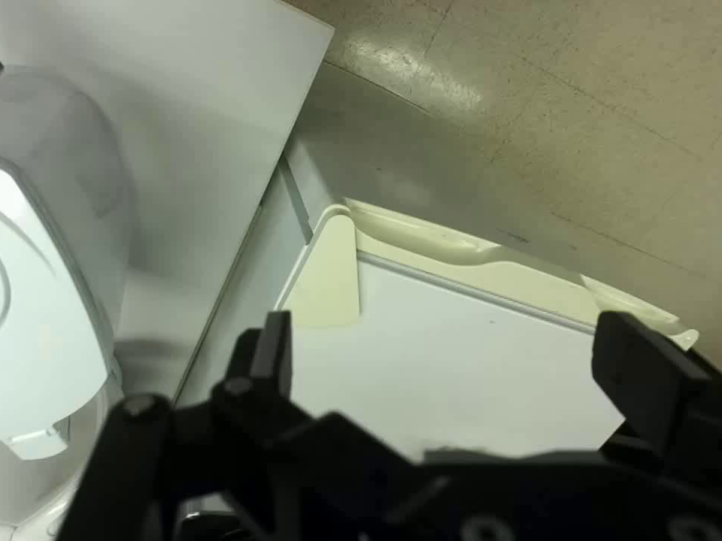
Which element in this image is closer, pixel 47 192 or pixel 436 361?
pixel 47 192

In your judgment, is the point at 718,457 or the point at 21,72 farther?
the point at 21,72

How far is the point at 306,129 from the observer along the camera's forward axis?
2.097 ft

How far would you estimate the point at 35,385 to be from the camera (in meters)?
0.33

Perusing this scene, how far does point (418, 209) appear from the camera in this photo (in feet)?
1.83

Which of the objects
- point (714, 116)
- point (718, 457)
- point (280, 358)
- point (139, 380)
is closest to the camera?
point (718, 457)

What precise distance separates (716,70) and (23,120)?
1579 millimetres

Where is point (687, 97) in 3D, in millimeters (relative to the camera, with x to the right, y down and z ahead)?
(826, -439, 1431)

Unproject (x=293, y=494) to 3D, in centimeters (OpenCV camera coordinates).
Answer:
(-1.2, 3.9, 9.5)

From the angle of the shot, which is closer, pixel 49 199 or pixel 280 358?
pixel 280 358

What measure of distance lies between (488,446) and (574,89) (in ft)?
3.21

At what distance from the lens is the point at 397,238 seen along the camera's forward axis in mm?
527

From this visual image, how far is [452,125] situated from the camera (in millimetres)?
1310

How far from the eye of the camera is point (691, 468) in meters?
0.09

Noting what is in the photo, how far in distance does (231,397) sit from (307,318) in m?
0.41

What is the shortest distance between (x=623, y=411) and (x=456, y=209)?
1.612 ft

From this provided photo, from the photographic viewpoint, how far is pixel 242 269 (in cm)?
63.6

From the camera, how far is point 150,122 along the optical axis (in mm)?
515

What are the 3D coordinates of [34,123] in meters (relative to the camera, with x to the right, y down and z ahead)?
(-0.213, -0.096, 0.355)

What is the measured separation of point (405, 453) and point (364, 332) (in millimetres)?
198

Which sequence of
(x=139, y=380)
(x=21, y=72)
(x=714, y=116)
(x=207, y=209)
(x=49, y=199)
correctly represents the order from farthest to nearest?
(x=714, y=116) > (x=139, y=380) > (x=207, y=209) > (x=21, y=72) > (x=49, y=199)

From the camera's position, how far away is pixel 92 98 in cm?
49.2

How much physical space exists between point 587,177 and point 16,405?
1.44 meters
